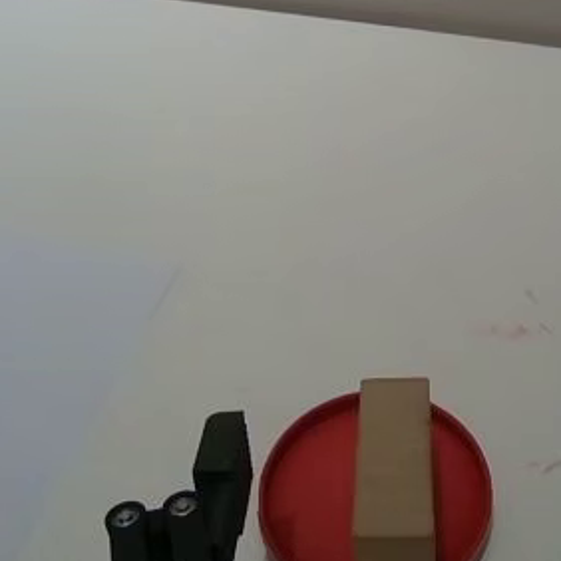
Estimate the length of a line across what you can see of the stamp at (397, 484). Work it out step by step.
True span ≈ 1.7 cm
Opposite edges: (357, 484), (432, 484)
Span in the image = 432 - 357 = 75 px
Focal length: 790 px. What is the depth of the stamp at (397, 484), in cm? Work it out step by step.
Distance from the camera = focal length · true span / span in the image = 790 · 1.7 / 75 = 17.9 cm
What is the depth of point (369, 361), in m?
0.256
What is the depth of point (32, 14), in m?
0.417
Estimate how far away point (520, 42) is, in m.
0.402
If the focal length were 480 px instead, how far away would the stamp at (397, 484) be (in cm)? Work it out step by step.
Distance from the camera = focal length · true span / span in the image = 480 · 1.7 / 75 = 10.9 cm
